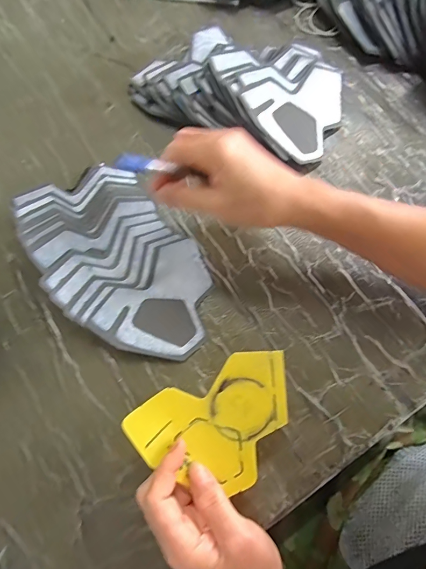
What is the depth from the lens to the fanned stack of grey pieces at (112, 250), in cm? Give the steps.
Opposite edges: (42, 186), (190, 355)
Physical size across the line of sight ≈ 21.9 cm
Size in the image = √((190 − 42)² + (355 − 186)²) = 225 px
Focal length ≈ 360 px
Depth = focal length × physical size / size in the image = 360 × 21.9 / 225 = 35.0 cm
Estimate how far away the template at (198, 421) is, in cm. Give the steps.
Opposite edges: (121, 423), (286, 423)
Physical size across the line of sight ≈ 12.9 cm
Size in the image = 286 − 121 = 165 px
Depth = focal length × physical size / size in the image = 360 × 12.9 / 165 = 28.1 cm
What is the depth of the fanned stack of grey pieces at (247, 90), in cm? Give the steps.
Opposite edges: (152, 62), (336, 129)
Physical size across the line of sight ≈ 21.7 cm
Size in the image = √((336 − 152)² + (129 − 62)²) = 196 px
Depth = focal length × physical size / size in the image = 360 × 21.7 / 196 = 39.9 cm
